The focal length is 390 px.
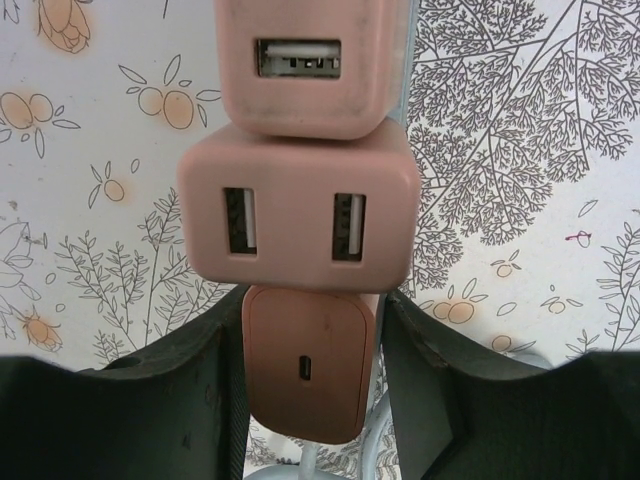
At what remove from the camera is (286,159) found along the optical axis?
6.2 centimetres

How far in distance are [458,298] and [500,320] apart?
0.021 m

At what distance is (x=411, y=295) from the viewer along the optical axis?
15.9 centimetres

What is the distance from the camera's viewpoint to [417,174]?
0.062 metres

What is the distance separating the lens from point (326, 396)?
87 mm

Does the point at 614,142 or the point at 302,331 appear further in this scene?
the point at 614,142

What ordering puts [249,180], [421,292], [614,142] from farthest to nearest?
[421,292] > [614,142] > [249,180]

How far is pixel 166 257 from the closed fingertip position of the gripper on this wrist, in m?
0.066

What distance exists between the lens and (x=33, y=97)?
0.138 meters

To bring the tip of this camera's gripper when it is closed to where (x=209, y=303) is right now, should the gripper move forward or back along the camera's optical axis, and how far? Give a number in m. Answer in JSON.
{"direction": "forward", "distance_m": 0.021}

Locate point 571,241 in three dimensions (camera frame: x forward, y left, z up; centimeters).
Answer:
(14.3, -9.4, 0.0)

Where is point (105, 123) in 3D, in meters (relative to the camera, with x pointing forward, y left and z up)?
(0.140, 0.076, 0.042)

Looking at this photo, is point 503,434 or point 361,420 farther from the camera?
point 361,420

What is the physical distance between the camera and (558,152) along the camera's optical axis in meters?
0.130

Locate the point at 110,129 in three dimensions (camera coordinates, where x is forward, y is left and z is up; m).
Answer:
(0.141, 0.075, 0.040)

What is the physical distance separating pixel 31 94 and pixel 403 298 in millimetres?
147

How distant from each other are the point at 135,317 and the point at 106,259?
0.099ft

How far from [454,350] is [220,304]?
0.219 ft

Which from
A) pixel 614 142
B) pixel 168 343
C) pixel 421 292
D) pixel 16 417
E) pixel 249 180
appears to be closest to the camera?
pixel 16 417

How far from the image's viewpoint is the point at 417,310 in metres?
0.111

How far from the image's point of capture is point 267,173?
2.49 inches

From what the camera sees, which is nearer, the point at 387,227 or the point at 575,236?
the point at 387,227

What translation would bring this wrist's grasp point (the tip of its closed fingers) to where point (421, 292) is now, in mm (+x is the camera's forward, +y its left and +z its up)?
(9, -41, -2)

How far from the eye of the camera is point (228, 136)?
68 mm

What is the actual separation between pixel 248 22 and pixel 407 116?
8.4 centimetres

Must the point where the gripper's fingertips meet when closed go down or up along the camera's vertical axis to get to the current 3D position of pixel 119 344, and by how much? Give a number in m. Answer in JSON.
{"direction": "down", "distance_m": 0.031}

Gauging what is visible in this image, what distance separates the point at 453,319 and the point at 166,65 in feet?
0.474
